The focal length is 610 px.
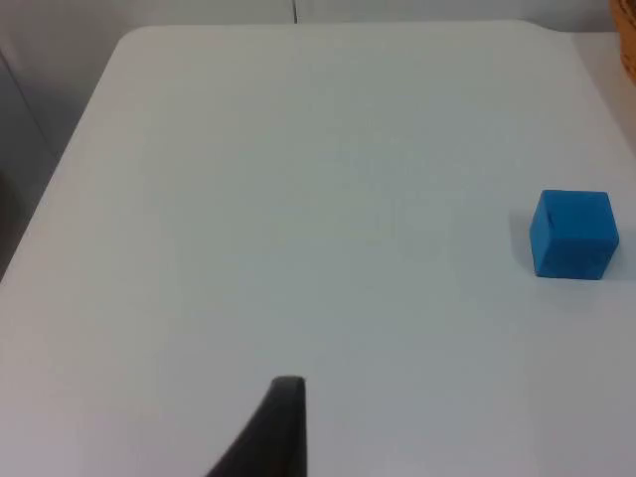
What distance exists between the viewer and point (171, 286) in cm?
49.8

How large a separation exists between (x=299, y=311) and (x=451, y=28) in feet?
1.433

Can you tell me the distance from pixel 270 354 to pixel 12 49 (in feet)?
1.982

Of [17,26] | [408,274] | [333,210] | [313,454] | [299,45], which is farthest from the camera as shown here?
[17,26]

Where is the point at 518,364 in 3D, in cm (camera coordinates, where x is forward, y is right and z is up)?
(43.8, 14.0, -8.2)

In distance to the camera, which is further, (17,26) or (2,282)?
(17,26)

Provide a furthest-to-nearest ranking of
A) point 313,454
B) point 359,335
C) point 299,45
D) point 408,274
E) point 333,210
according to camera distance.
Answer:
1. point 299,45
2. point 333,210
3. point 408,274
4. point 359,335
5. point 313,454

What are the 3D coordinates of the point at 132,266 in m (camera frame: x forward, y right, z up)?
(0.513, -0.159, -0.015)

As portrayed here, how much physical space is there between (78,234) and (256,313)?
0.613ft

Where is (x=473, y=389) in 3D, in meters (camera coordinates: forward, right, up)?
(0.427, 0.106, -0.097)

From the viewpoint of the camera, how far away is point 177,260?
515mm

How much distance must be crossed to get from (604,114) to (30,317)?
22.02 inches

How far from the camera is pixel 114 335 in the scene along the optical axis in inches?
18.44

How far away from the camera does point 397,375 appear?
17.20 inches

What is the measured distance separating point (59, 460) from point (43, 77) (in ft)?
1.957

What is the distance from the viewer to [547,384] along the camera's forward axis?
428 millimetres

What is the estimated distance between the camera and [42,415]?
1.400 ft

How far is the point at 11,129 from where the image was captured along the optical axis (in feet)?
2.951

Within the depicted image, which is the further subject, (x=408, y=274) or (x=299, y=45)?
(x=299, y=45)

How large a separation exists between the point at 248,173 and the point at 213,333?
181mm

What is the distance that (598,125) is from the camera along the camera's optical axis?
1.976 ft

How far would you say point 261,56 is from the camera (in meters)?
0.711

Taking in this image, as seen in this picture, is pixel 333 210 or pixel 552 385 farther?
pixel 333 210
